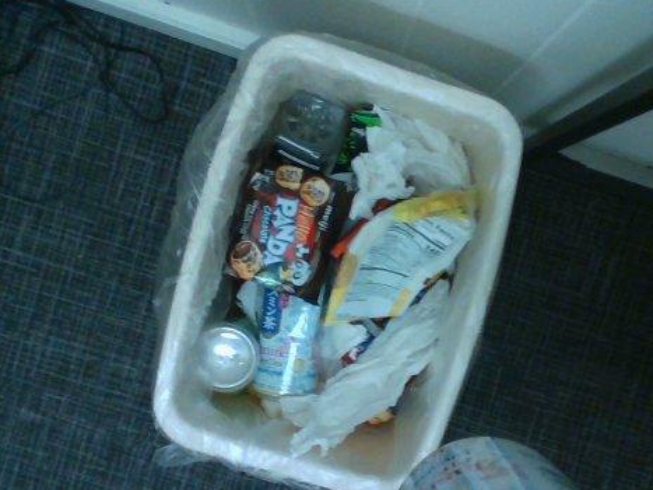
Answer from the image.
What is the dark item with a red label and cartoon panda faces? A Hello Panda snack package
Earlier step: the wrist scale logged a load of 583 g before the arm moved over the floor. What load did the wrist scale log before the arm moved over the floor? 583 g
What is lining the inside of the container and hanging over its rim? A clear plastic liner is inside it and hangs over the rim.
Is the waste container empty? No, it has packaging, crumpled white paper and other rubbish in it.
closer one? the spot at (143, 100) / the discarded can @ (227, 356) discarded can @ (227, 356)
